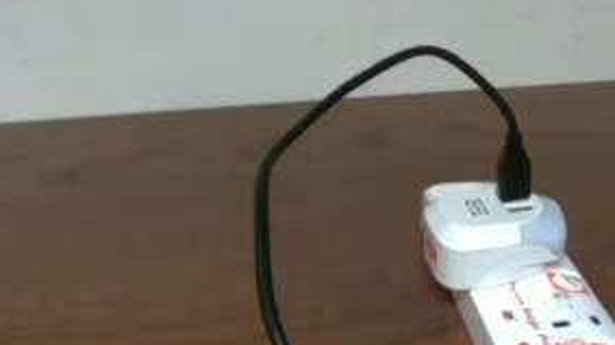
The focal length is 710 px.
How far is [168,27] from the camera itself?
588mm

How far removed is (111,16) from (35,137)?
0.115 m

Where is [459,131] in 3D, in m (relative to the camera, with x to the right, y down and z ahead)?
(0.122, -0.033, 0.553)

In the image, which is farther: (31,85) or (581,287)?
(31,85)

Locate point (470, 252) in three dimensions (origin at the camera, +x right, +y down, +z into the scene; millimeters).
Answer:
(79, 39, 333)

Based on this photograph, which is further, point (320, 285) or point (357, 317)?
point (320, 285)

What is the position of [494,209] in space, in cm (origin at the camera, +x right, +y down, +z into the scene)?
(9.4, 1.9, 34.6)

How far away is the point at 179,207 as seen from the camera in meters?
0.477

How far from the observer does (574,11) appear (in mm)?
606

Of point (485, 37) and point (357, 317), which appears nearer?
point (357, 317)

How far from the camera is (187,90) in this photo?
0.614 m

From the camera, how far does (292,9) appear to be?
588 millimetres

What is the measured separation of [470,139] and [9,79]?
0.374 m

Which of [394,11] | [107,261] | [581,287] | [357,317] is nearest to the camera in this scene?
[581,287]

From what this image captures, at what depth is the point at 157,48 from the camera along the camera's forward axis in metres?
0.595

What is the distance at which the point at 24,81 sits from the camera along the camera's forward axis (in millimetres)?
600

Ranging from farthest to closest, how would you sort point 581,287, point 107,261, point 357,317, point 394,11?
point 394,11 > point 107,261 > point 357,317 > point 581,287

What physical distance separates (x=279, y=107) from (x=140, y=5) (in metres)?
0.137

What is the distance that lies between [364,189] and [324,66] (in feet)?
0.550

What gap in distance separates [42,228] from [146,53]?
7.58 inches

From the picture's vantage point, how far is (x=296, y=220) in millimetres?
453

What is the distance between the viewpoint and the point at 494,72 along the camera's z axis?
626 millimetres

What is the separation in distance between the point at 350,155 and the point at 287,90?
0.396 ft
